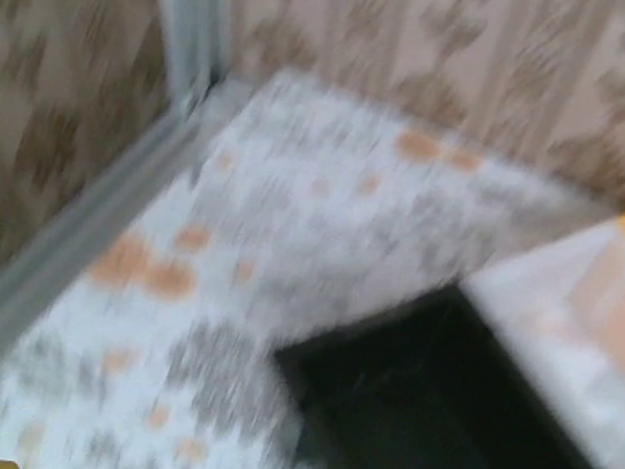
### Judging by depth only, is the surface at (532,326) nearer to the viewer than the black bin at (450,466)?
no

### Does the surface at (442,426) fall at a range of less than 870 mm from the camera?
yes

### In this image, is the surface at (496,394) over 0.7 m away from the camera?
no

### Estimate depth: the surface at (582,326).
Approximately 43.7 cm.

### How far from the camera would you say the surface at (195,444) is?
36.0 cm from the camera.

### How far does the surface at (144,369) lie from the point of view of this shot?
Roughly 38.7 cm.

